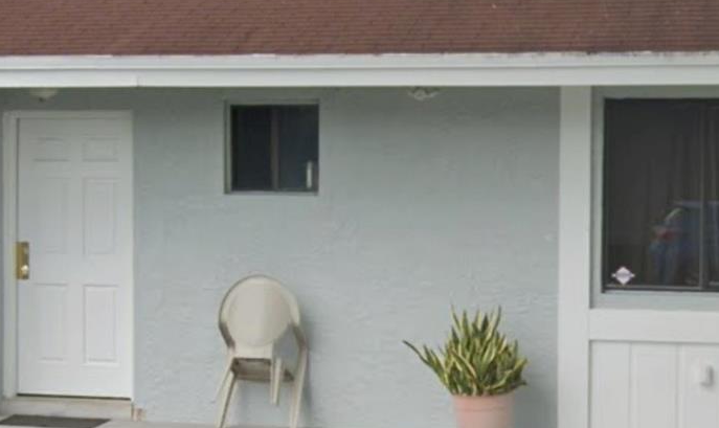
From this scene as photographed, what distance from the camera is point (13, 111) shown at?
10.7m

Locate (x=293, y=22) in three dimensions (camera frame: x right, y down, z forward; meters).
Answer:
(-0.43, -1.26, 10.07)

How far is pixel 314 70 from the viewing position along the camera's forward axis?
9364 mm

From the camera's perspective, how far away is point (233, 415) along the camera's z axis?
10282 mm

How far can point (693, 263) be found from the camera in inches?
372

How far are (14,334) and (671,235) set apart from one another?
15.2 feet

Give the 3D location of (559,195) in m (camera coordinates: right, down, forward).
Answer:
(1.27, -0.12, 9.59)

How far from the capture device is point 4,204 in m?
10.7

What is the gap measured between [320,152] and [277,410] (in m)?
1.76

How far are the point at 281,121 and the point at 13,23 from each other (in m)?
2.01

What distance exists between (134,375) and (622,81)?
3.93 metres

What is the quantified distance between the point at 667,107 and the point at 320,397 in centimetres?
295

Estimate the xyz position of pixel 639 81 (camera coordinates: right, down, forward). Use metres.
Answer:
(1.64, -0.78, 8.87)

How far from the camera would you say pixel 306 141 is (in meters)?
10.2

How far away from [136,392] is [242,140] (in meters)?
1.88

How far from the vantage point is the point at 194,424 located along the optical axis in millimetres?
10281

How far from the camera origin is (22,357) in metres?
10.8

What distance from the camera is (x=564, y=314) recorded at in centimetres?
957
